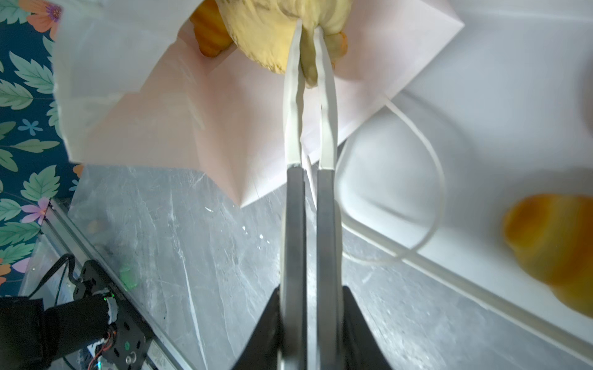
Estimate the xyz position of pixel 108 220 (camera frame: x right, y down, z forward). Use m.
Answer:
(-0.363, 0.071, 0.373)

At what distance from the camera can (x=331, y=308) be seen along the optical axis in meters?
0.067

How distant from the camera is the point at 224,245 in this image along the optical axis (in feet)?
0.876

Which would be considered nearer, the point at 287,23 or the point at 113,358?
the point at 287,23

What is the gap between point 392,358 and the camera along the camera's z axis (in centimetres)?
18.3

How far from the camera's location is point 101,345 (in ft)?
1.019

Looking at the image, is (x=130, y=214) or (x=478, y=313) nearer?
(x=478, y=313)

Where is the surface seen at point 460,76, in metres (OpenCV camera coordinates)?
(0.133, -0.085, 0.183)

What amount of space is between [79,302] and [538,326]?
0.524m

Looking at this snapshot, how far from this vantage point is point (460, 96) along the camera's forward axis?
18.1 cm

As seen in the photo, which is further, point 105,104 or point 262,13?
point 262,13

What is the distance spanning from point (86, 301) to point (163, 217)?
154 mm

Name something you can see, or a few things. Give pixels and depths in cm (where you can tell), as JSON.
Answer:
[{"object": "ridged bun", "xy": [555, 244], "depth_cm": 12.5}, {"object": "bag", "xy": [179, 128]}, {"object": "white cord handle", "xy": [437, 162]}]

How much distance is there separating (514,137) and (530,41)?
0.250 ft

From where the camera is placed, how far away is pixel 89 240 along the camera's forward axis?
0.388 meters

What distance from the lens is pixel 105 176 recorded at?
0.393 meters

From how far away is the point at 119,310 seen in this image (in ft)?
1.032

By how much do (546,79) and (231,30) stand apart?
242 millimetres
